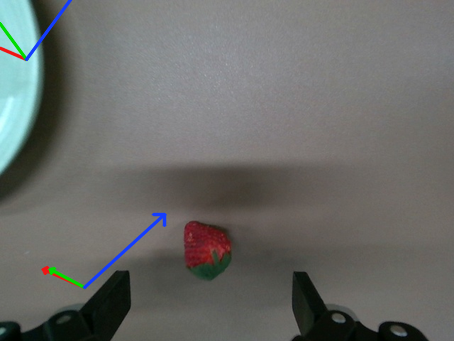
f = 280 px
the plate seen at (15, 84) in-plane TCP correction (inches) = 4.6 to the left; 4.5 up
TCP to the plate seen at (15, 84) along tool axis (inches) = 0.3
